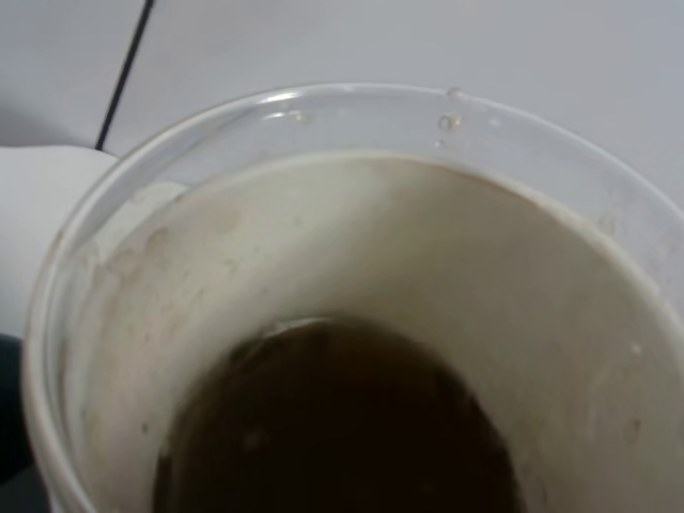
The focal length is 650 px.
Tell me how far into the scene the point at (496,79) sits, measured from the camera.
Answer:
37.8 cm
distance camera the point at (541,45)
Answer:
35.8 cm
What's the z-distance of the point at (631,91) from the camera?
Answer:
37.5 cm
what depth is the point at (170,71) at
Answer:
38.7 cm
Estimate, in the real 3D scene, the distance from the point at (562,27) to the point at (631,91).
Answer:
6.1 cm
I'd like the distance from the camera to the point at (71,124).
Answer:
36.5 cm
